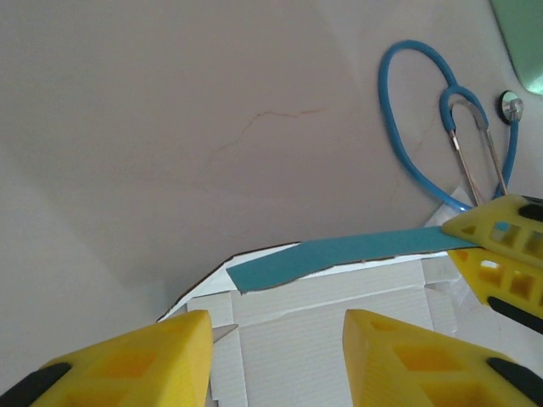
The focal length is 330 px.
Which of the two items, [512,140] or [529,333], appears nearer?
[529,333]

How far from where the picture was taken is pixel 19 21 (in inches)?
9.46

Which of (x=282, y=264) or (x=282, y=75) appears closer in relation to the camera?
(x=282, y=264)

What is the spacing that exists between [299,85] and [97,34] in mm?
175

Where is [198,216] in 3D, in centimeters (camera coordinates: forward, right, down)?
(25.7, -5.7, 1.0)

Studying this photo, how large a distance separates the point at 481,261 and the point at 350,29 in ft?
0.990

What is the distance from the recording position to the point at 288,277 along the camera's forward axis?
12.3 cm

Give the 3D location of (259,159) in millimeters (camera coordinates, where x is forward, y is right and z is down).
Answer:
(287, -11, -37)

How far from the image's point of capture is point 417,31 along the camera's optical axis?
1.320 feet

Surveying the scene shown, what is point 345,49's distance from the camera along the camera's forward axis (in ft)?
1.156

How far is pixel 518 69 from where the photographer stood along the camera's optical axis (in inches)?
17.95

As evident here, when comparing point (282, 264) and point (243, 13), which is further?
point (243, 13)

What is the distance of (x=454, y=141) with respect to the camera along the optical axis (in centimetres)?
37.9

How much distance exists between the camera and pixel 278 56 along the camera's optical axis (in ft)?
1.044

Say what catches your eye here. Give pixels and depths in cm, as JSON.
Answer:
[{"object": "blue stethoscope", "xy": [511, 107], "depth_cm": 42.7}, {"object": "long strip", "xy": [356, 253], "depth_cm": 13.7}]

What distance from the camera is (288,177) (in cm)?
29.4

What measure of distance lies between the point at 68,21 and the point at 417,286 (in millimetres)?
375

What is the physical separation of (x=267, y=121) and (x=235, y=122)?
0.099 feet
